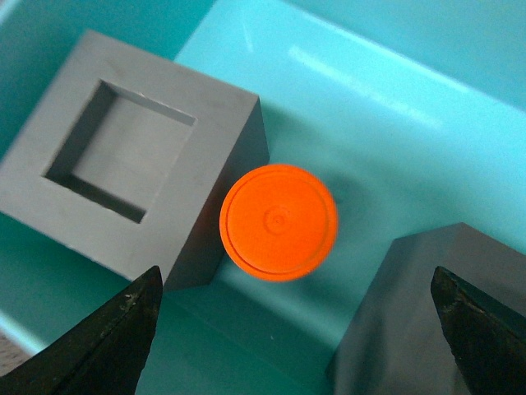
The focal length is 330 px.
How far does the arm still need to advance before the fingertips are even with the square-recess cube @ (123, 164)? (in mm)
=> 55 mm
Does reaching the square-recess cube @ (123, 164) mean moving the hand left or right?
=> Left
